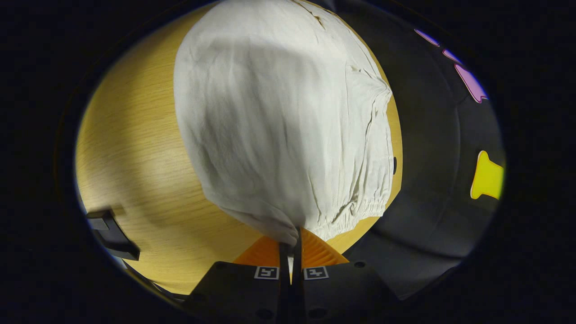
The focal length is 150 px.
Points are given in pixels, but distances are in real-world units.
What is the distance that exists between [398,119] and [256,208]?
0.559m

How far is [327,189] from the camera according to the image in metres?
0.159

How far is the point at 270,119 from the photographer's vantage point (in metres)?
0.119

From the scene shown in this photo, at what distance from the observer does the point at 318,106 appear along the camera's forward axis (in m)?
0.144

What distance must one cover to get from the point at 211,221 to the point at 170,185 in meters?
0.047

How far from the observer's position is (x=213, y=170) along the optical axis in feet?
0.322

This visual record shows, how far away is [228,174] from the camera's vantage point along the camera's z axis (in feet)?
0.343

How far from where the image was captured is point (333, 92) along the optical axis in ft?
0.511

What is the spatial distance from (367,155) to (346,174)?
0.225 feet

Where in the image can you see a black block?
[110,234]

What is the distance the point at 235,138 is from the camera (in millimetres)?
105

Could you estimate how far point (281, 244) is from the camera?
0.102 metres

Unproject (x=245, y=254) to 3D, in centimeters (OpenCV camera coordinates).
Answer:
(-3.0, 7.1, 8.0)

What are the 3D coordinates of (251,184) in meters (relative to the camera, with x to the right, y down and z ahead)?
(-0.031, 0.018, 0.115)

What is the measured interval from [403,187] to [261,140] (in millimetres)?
627

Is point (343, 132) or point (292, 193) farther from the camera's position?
point (343, 132)

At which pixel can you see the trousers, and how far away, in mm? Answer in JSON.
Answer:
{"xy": [279, 126], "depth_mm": 124}

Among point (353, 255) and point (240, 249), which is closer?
point (240, 249)

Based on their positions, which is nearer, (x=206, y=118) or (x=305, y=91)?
(x=206, y=118)
